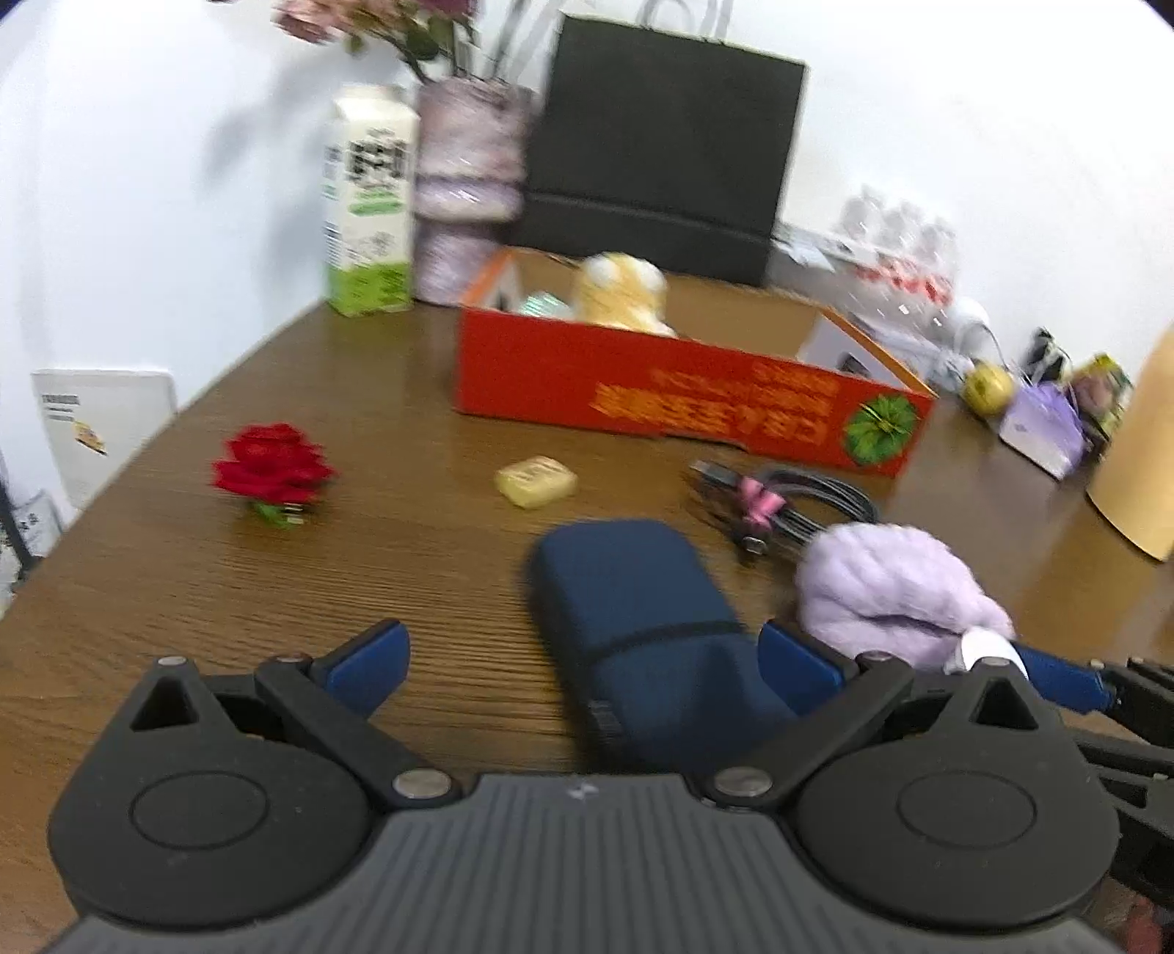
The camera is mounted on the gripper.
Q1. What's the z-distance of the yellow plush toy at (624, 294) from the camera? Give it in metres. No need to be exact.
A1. 0.34 metres

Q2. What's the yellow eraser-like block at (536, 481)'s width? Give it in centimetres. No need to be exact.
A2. 4 centimetres

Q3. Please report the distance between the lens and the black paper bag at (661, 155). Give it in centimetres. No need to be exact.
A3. 45 centimetres

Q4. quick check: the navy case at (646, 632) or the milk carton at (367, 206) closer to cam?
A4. the navy case

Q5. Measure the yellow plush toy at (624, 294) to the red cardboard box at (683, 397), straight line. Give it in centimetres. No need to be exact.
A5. 8 centimetres

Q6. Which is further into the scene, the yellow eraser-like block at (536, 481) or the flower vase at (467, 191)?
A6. the flower vase

